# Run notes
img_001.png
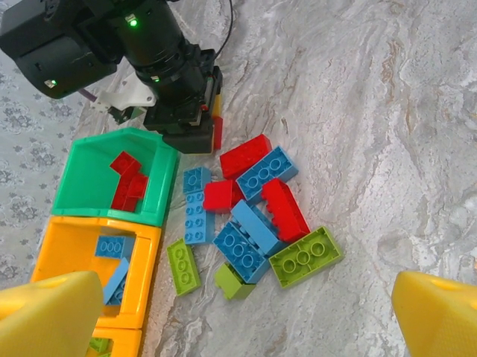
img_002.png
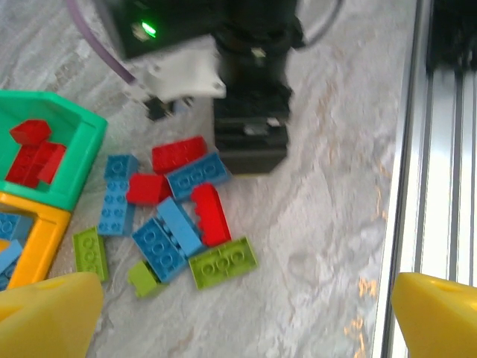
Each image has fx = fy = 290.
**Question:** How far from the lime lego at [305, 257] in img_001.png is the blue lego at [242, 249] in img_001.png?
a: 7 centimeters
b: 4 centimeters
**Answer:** a

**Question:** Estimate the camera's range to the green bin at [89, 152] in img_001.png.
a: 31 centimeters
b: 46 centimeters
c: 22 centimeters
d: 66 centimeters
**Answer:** b

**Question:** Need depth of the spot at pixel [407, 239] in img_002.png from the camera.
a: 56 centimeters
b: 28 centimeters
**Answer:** b

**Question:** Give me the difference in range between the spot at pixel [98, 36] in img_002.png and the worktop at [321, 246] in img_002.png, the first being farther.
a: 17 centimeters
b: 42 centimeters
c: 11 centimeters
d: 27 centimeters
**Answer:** a

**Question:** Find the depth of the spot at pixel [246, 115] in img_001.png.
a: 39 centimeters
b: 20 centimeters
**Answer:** a

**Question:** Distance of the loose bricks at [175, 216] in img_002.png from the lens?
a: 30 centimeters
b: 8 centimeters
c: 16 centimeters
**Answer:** a

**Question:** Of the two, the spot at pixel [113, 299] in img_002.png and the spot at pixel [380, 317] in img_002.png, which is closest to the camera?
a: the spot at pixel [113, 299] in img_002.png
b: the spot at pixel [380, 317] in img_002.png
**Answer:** b

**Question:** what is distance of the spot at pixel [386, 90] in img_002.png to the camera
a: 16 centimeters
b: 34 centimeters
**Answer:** b

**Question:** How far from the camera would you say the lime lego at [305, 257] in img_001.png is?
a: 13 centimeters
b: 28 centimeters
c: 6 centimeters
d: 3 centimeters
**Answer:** b

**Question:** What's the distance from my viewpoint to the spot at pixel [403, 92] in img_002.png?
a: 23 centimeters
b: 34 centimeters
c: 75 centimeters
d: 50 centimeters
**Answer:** b

